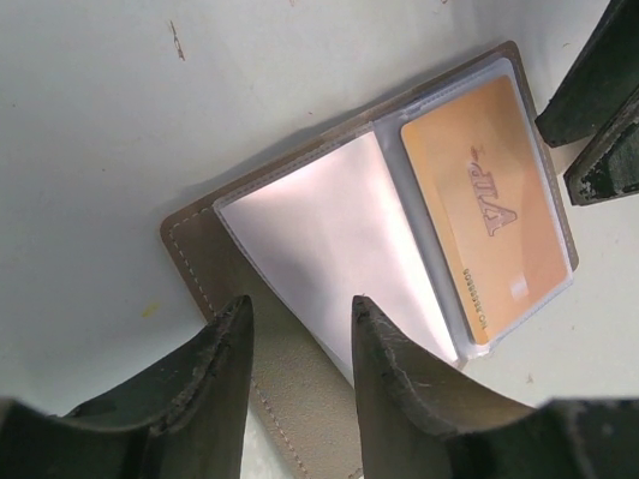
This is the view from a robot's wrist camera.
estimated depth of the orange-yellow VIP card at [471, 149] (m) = 0.18
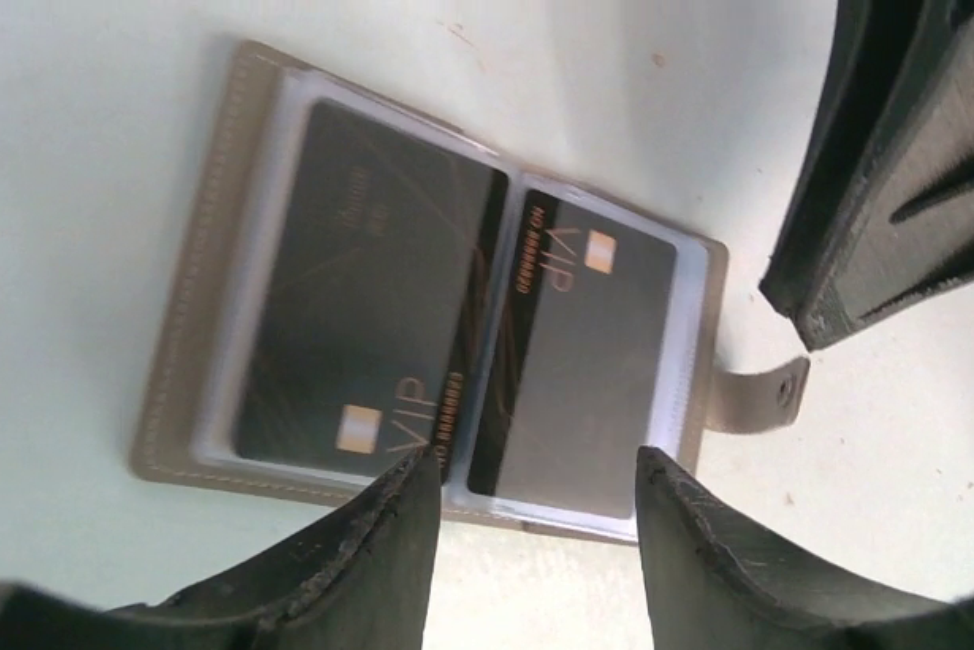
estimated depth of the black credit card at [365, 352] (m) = 0.17
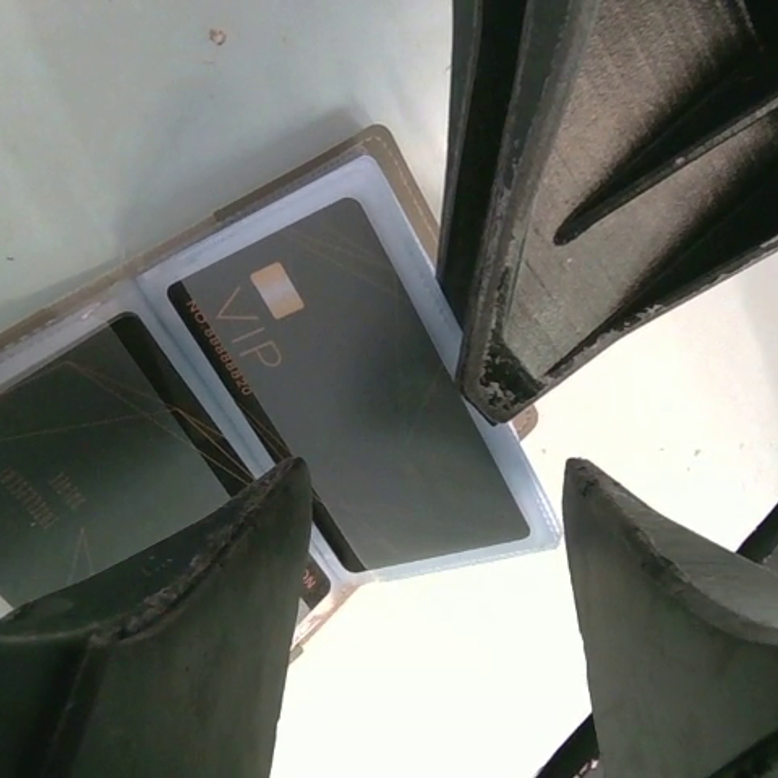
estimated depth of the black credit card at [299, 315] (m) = 0.15
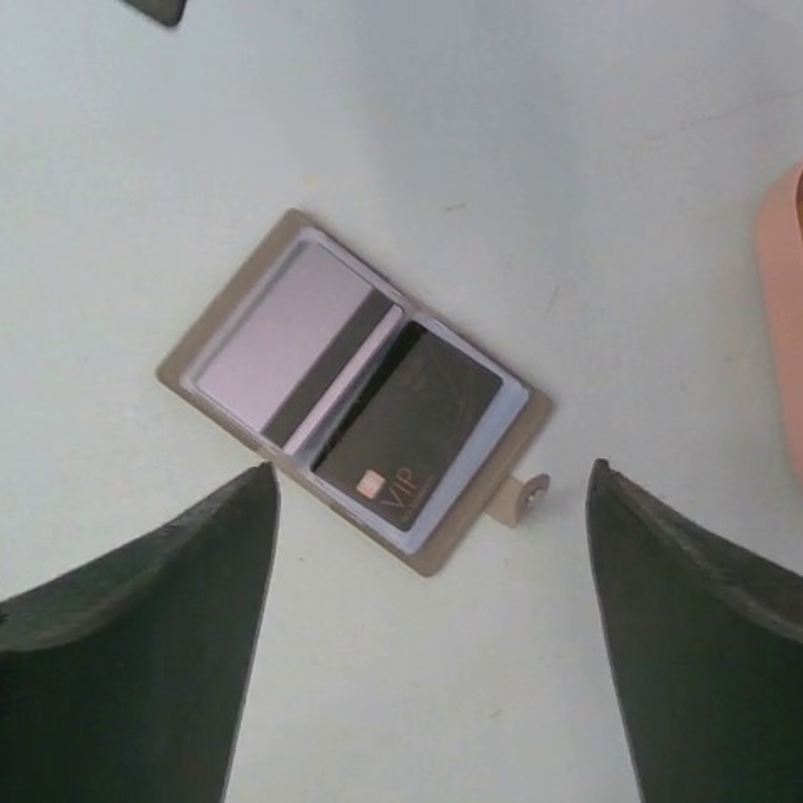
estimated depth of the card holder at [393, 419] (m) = 0.33
